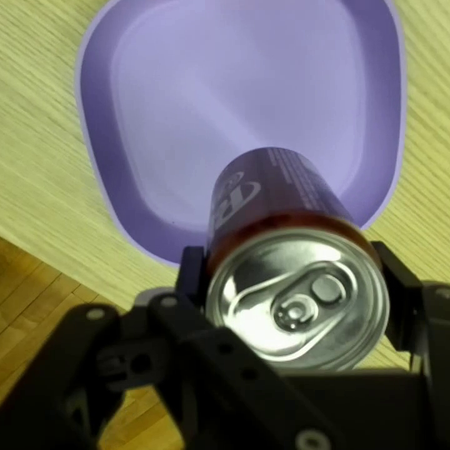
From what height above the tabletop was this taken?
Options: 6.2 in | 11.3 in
11.3 in
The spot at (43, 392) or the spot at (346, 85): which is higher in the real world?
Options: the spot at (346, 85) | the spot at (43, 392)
the spot at (43, 392)
